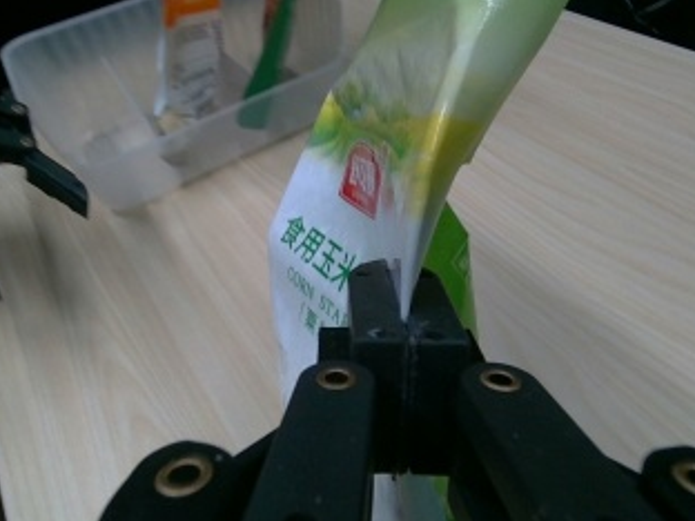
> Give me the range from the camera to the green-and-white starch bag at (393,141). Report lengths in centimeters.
I'd say 10.0 cm.
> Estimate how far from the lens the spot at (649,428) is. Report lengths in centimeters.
Roughly 22.5 cm.
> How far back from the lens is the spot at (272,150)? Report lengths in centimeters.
The depth is 40.0 cm.
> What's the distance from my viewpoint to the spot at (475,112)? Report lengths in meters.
I'd say 0.078 m.
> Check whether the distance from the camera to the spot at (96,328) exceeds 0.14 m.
Yes
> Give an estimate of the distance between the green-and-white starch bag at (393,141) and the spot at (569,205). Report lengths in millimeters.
That's roughly 263 mm.
